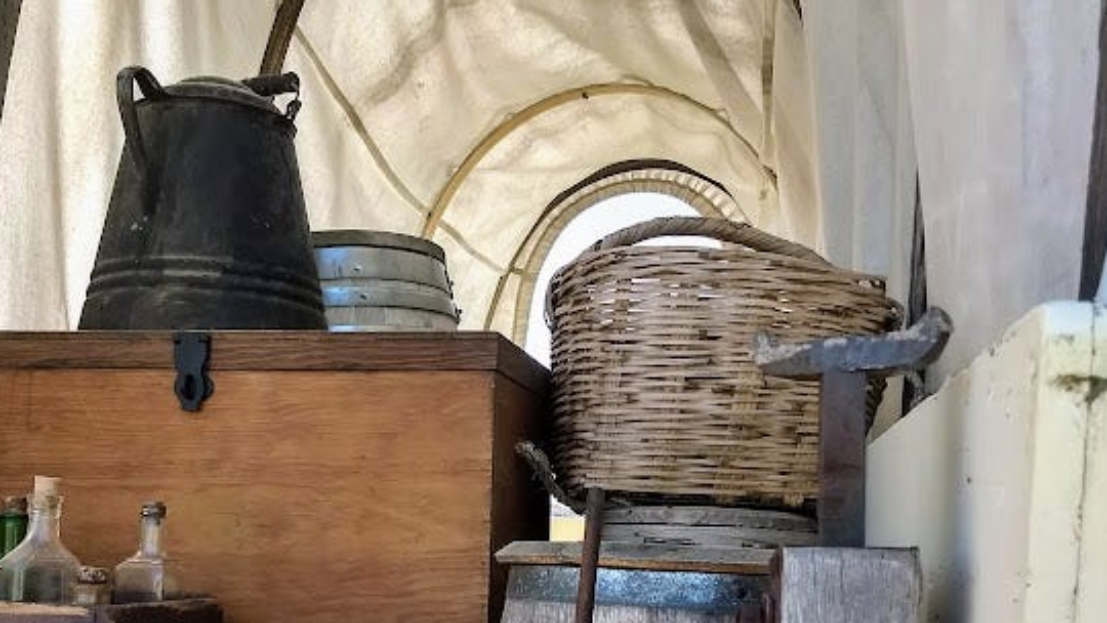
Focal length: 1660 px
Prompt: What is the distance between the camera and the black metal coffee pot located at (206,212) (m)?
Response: The depth is 2.053m.

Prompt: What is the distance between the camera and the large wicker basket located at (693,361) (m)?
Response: The depth is 1.794m.

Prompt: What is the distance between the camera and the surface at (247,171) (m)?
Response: The depth is 2.091m.

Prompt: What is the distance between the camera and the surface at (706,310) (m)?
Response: The depth is 1.786m.

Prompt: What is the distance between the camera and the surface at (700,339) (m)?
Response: The depth is 1.791m.

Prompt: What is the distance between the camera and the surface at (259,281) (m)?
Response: The depth is 2.063m.

